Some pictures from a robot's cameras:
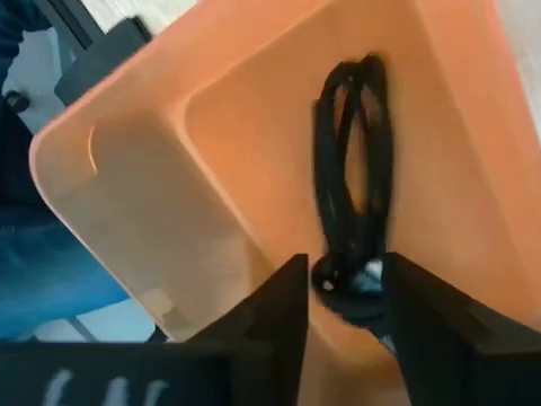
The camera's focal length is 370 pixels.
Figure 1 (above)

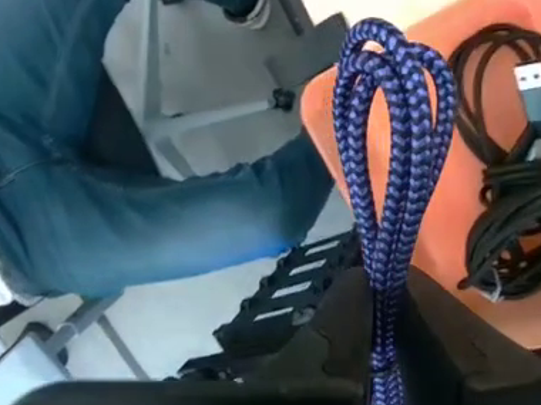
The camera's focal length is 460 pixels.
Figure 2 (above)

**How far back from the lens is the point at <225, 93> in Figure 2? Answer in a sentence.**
The camera is 122.7 centimeters from the point at <225, 93> in Figure 2.

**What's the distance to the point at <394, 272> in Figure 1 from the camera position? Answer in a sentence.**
It's roughly 8.9 centimeters from the lens.

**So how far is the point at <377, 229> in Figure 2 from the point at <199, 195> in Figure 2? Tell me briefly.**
Looks like 56.0 centimeters.

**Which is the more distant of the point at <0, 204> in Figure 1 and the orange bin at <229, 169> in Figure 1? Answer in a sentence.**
The point at <0, 204> in Figure 1 is further.

